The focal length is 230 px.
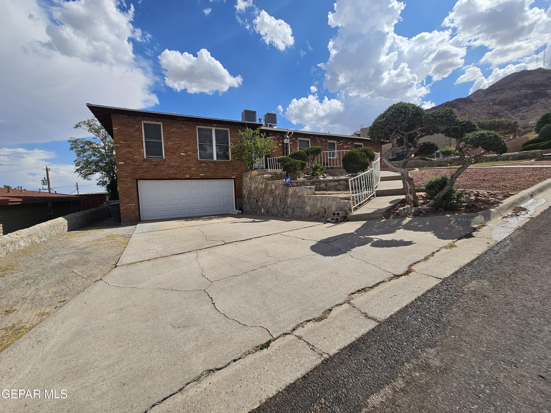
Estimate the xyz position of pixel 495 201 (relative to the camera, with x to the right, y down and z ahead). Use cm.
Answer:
(543, -12, 557)

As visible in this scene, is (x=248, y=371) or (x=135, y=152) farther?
(x=135, y=152)

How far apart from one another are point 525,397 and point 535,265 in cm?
236

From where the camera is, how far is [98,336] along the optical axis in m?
2.20

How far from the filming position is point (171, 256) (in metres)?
4.58

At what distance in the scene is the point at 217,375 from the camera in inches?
65.3

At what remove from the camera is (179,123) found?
1114cm

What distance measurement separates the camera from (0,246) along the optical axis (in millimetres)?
5008

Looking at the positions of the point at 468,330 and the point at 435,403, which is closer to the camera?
the point at 435,403

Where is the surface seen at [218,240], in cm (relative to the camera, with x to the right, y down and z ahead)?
(-144, 87, 573)

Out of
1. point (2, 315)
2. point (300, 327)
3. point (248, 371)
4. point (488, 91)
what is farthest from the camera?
point (488, 91)

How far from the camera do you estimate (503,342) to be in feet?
5.69

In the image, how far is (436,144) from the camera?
20.9 ft

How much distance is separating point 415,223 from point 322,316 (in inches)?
167

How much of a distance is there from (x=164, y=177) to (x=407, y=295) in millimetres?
11099

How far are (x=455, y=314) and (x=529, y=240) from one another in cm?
276

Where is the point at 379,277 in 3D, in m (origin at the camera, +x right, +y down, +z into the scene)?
(1.38, 0.94, 2.99)

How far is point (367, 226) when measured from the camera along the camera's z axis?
580 cm

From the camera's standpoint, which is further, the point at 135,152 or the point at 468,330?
the point at 135,152

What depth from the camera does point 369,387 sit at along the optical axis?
148 centimetres

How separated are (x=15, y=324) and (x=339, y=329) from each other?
341 cm

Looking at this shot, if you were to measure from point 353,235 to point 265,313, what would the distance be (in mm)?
3372

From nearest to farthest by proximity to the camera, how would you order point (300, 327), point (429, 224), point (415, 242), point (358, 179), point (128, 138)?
point (300, 327), point (415, 242), point (429, 224), point (358, 179), point (128, 138)
